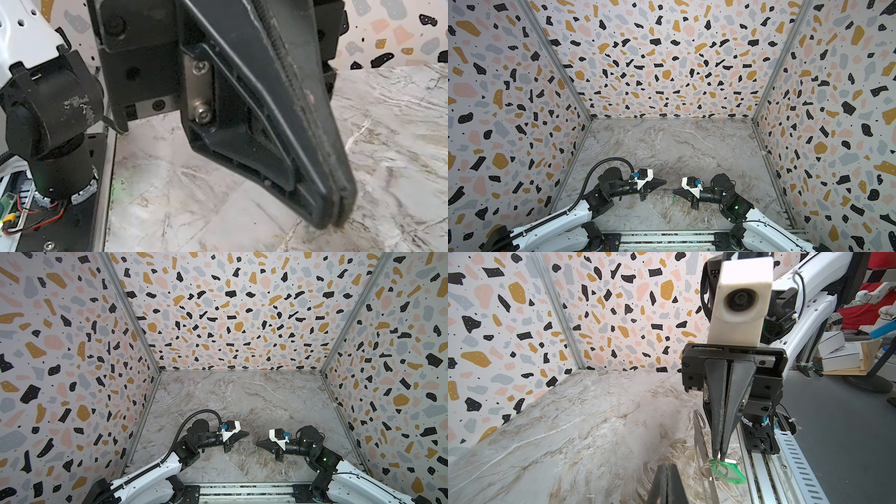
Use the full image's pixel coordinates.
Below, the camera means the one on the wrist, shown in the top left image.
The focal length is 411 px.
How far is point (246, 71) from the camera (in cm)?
12.0
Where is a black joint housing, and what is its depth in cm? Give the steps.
Pixel: (59, 107)
Endpoints: (39, 64), (63, 150)
Apparent size = √((63 − 39)² + (150 − 64)²) = 89 px
True size ≈ 7.8 cm
Depth = focal length × true size / apparent size = 411 × 7.8 / 89 = 36.0 cm
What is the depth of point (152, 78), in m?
0.164
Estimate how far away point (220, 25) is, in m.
0.127
